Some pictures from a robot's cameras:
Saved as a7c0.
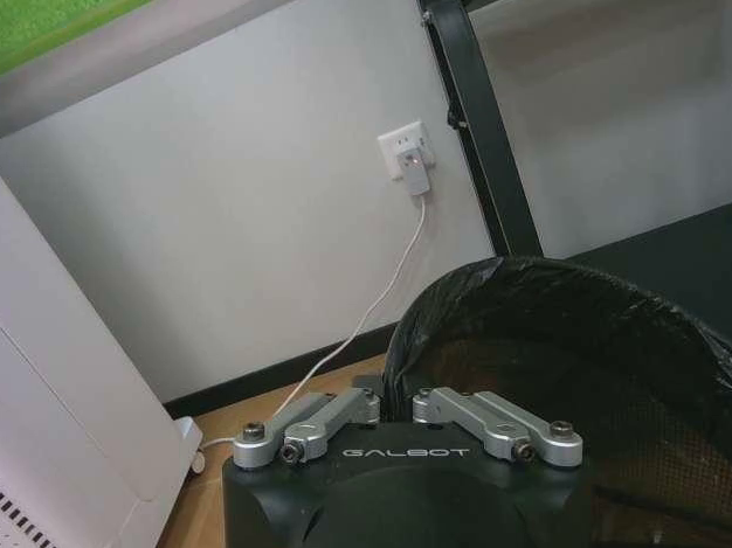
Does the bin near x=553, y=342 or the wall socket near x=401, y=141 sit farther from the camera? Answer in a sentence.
Out of the bin near x=553, y=342 and the wall socket near x=401, y=141, the one further from the camera is the wall socket.
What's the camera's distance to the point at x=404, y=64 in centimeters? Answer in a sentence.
The distance between the lens and the point at x=404, y=64 is 79.4 cm.
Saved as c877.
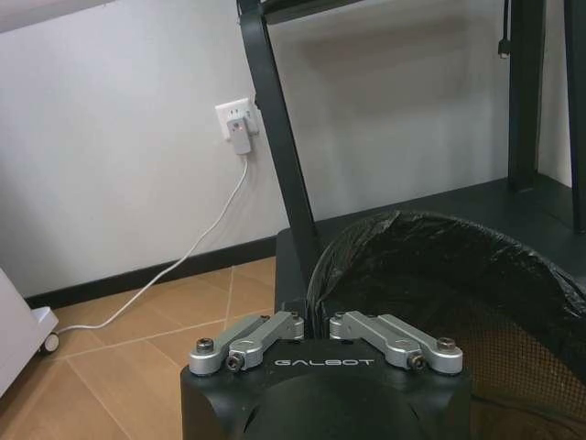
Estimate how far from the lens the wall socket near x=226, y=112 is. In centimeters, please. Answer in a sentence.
The camera's distance to the wall socket near x=226, y=112 comes out to 85.5 cm.
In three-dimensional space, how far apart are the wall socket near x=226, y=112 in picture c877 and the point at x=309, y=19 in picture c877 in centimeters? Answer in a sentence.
The distance from the wall socket near x=226, y=112 in picture c877 to the point at x=309, y=19 in picture c877 is 27.7 cm.
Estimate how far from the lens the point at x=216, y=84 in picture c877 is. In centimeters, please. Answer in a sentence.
The z-distance from the camera to the point at x=216, y=84 in picture c877 is 83.4 cm.
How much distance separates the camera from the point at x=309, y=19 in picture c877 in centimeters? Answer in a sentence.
The z-distance from the camera to the point at x=309, y=19 in picture c877 is 78.5 cm.
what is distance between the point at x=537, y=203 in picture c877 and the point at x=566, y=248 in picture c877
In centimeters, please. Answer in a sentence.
Between the point at x=537, y=203 in picture c877 and the point at x=566, y=248 in picture c877, the distance is 17.9 cm.
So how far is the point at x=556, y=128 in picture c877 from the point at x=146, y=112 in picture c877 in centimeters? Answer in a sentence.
The 3D distance between the point at x=556, y=128 in picture c877 and the point at x=146, y=112 in picture c877 comes to 95.2 cm.
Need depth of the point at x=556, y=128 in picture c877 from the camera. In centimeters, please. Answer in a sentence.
The scene depth at the point at x=556, y=128 in picture c877 is 81.1 cm.
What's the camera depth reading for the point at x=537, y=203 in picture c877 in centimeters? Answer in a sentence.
The point at x=537, y=203 in picture c877 appears at a camera distance of 79.0 cm.
